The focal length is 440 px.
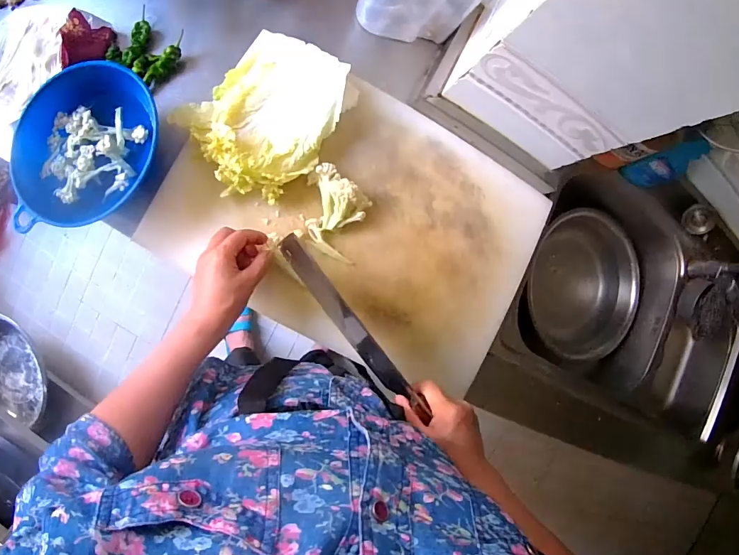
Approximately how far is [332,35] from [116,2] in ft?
1.191

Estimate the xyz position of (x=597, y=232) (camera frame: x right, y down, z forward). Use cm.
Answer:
(54.9, -10.2, 94.4)

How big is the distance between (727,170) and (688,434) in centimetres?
62.7

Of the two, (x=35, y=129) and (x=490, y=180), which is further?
(x=490, y=180)

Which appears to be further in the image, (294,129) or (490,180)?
(490,180)

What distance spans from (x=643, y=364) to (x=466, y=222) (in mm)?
515

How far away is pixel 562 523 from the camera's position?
1.510 metres

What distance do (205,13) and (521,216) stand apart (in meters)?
0.581

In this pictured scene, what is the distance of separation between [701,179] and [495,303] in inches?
19.31

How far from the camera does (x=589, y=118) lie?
43.7 cm

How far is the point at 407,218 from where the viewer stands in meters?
0.580

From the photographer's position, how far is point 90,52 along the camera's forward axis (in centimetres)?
45.8

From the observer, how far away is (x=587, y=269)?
923mm

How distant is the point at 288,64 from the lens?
0.521 m

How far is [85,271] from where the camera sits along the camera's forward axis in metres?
1.191

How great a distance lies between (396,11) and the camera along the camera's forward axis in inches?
21.04

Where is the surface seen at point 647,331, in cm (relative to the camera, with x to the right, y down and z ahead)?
(59.4, 12.4, 79.2)

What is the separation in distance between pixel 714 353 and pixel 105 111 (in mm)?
1453

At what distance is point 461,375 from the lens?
23.77 inches

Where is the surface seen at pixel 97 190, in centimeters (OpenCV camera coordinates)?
(-35.4, -10.9, 47.9)

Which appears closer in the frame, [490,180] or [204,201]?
[204,201]
